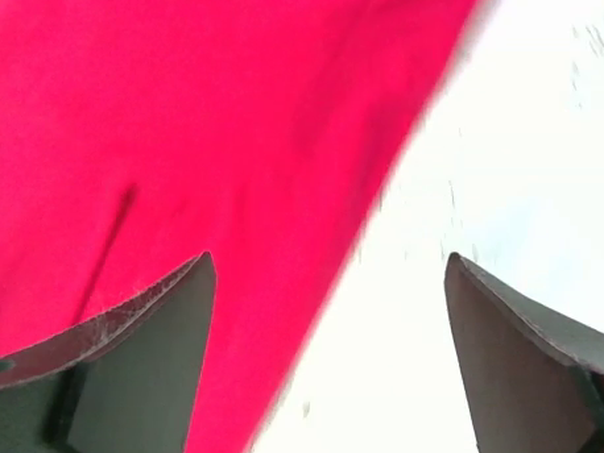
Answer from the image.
point (540, 339) further from lens than point (79, 45) Nope
How far does point (201, 141) lie from the point of view of this shot? 25 cm
Quick one: point (507, 375) or point (110, 245), which is farther out from the camera? Point (110, 245)
Could you work out the distance between point (110, 245) and point (540, 339)? 22 cm
Tell me how far into the scene point (178, 422) sits, measured from the camera. 12 cm
What depth does the camera see point (176, 21) at? 25 cm
